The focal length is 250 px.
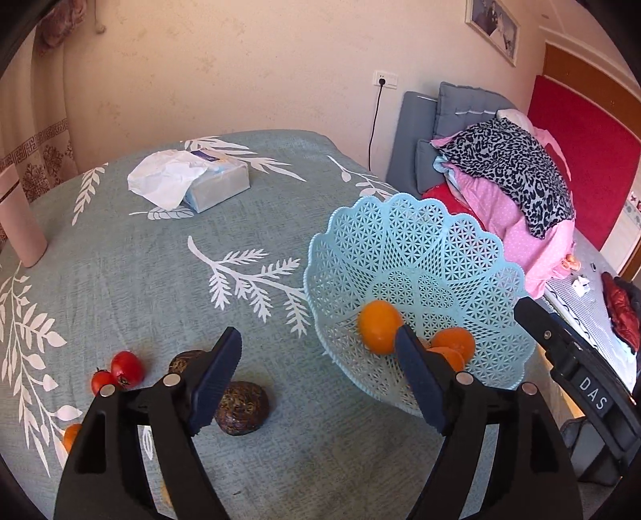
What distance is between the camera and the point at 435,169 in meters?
1.225

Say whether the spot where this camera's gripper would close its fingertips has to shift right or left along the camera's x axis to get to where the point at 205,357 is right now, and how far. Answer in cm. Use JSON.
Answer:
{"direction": "left", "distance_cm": 4.3}

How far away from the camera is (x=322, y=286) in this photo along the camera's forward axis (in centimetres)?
19.3

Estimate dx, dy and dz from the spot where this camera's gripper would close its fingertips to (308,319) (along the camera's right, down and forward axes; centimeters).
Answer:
(-0.8, 1.2, 7.8)

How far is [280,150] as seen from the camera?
43.5 centimetres

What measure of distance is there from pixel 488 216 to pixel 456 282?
107.7cm

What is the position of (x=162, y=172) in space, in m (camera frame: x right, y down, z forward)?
(-0.200, -0.119, 0.256)

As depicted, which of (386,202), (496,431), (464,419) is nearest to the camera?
(464,419)

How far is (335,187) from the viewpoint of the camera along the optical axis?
0.364 metres

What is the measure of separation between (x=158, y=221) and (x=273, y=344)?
0.727 feet

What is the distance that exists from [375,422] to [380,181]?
0.366 m

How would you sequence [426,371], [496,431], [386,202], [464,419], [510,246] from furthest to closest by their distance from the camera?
1. [510,246]
2. [386,202]
3. [496,431]
4. [426,371]
5. [464,419]

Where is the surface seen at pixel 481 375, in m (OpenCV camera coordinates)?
(0.134, 0.091, 0.155)

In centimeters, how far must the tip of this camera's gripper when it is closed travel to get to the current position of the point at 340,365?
3.0

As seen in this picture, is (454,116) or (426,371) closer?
(426,371)

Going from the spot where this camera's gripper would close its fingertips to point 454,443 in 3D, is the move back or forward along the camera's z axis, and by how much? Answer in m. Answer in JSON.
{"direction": "back", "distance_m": 0.087}

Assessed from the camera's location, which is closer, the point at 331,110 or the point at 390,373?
the point at 390,373

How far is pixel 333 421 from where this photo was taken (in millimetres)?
150

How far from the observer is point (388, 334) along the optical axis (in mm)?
170

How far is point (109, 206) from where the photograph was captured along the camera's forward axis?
11.02 inches

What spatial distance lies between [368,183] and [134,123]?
94.6 cm

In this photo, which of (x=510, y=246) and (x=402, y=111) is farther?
(x=402, y=111)

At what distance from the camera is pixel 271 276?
0.773 feet

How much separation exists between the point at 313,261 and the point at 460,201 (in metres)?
1.283

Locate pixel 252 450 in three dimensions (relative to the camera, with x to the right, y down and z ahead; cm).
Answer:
(-4.4, 12.6, 12.8)

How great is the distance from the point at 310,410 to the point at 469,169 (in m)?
1.363

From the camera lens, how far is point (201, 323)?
0.625ft
